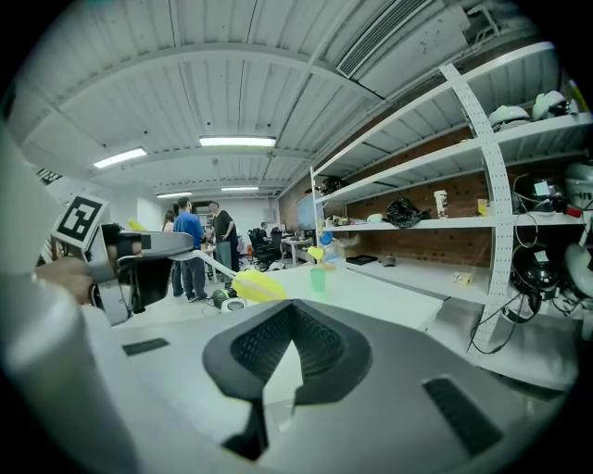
From where the camera stands, is the spot at 217,233 or the cup at 318,278 closer?
1) the spot at 217,233
2) the cup at 318,278
-> 2)
From where the camera stands, is the spot at 207,286 or the spot at 409,186 closer?
1) the spot at 409,186
2) the spot at 207,286
-> 1)
From where the camera stands, is the spot at 414,250 or the spot at 371,254 closer?
1) the spot at 371,254
2) the spot at 414,250
-> 2)
From where the camera stands, is the spot at 224,164 or the spot at 249,196 closer?
1) the spot at 249,196
2) the spot at 224,164
-> 2)
Estimate, in the real 3D scene, the distance from the spot at 371,254 to the cup at 318,278.
1) 347 cm
2) 171 cm
-> 2)
